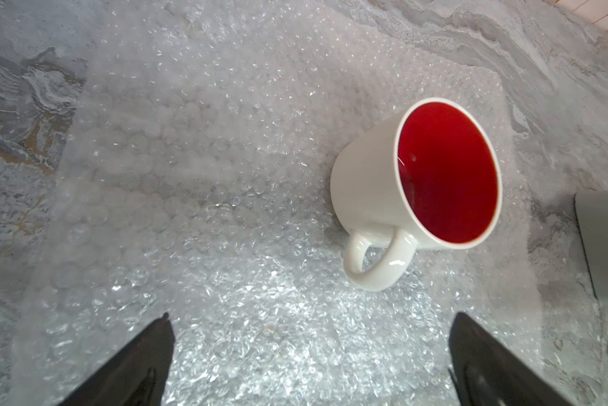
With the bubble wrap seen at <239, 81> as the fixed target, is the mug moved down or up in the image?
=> Up
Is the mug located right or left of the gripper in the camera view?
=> Right
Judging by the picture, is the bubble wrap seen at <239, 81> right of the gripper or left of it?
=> Left
